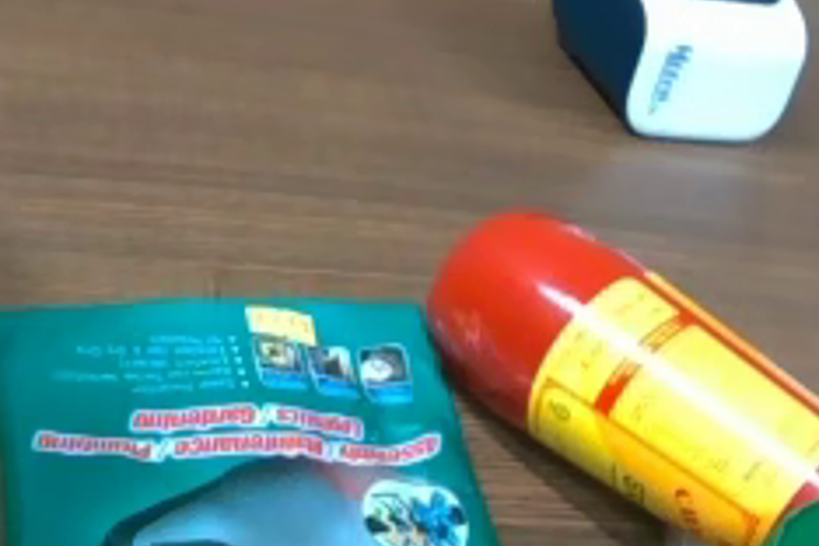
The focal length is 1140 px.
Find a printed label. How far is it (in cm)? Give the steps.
Position in the image: (659, 411)
Endpoints: (628, 492), (733, 344)
Span in the image = sqrt((733 - 628)**2 + (492 - 344)**2) = 181 px
True span ~ 4.9 cm
Depth = focal length * true span / span in the image = 1140 * 4.9 / 181 = 30.9 cm
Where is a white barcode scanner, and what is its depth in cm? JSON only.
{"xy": [677, 8], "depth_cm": 50.6}
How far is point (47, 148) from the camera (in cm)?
42.7
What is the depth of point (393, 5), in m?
0.589
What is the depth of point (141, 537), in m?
0.273
